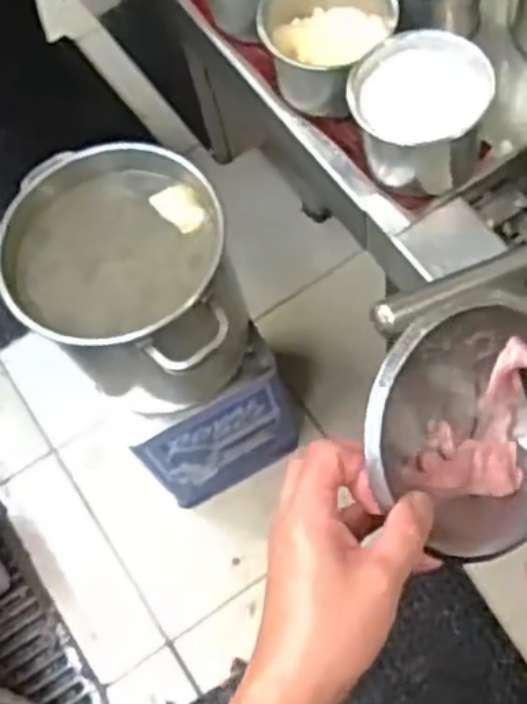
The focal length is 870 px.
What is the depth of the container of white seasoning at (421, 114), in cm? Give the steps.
Edges: (421, 30), (421, 196)
Physical span: about 15.1 cm
Apparent span = 196 - 30 = 166 px
Depth = focal length * physical span / apparent span = 870 * 15.1 / 166 = 79.1 cm
